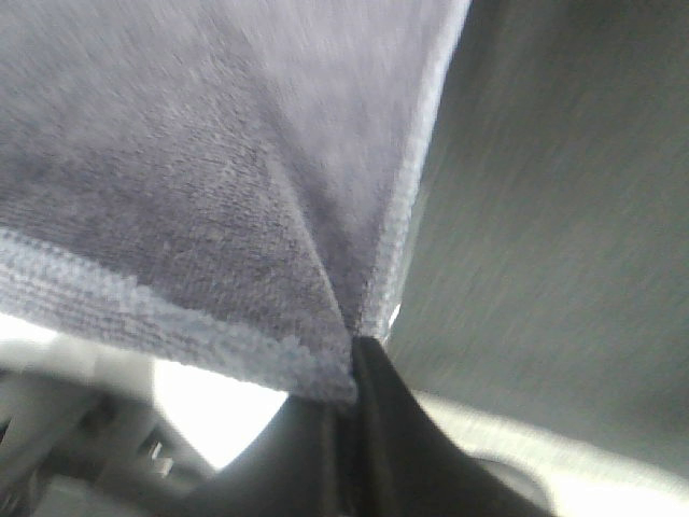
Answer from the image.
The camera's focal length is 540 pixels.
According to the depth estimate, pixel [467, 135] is 23.6 cm from the camera.
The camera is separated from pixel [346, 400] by 9.2 cm.
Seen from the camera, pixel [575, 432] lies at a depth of 30.2 cm.
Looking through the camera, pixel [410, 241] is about 25.9 cm away.
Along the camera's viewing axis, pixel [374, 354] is 10.7 cm out.
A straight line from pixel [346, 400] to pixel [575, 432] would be 25.8 cm long.
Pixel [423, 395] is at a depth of 29.8 cm.
